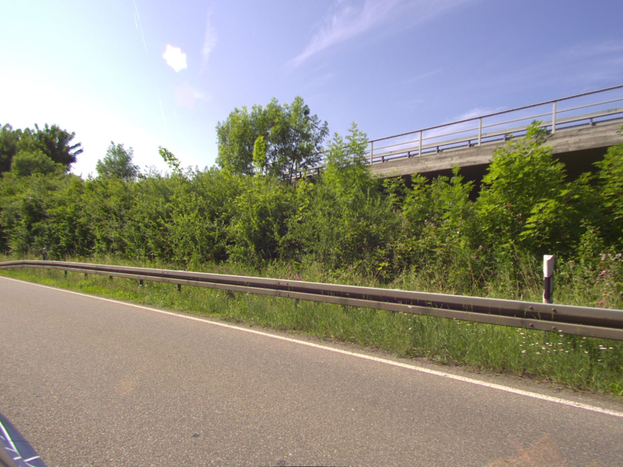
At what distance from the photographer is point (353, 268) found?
9.76 meters

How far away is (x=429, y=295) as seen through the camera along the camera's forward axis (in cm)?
757

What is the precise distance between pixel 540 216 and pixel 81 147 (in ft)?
146

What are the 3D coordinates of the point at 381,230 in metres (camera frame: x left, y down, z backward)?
(-1.73, -0.08, -9.66)

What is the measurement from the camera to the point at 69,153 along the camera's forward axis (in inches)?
1567

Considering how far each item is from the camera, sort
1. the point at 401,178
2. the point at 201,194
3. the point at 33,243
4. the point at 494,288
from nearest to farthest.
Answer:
the point at 494,288 < the point at 201,194 < the point at 401,178 < the point at 33,243

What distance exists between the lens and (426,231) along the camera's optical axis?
949 cm

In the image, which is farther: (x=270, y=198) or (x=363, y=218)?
(x=270, y=198)

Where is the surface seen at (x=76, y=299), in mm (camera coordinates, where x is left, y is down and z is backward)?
(6133, 1686, -10078)

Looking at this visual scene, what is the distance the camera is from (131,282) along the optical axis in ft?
37.6

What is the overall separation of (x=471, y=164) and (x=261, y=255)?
27.9 feet

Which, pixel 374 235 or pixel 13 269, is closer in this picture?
pixel 374 235

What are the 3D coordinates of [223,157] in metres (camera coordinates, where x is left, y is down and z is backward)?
(3.93, -3.29, -17.34)

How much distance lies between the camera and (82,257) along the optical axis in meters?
19.3

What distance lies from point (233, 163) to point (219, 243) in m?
5.77

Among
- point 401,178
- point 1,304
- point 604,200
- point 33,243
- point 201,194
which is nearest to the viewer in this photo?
point 604,200

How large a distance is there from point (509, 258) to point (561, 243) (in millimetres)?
1145

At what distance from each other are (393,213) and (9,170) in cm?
4054

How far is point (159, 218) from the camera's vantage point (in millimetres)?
15360

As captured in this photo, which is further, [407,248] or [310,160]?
[310,160]

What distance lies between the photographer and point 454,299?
7411 mm

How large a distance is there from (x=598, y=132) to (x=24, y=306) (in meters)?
16.4

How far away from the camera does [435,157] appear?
15.2m
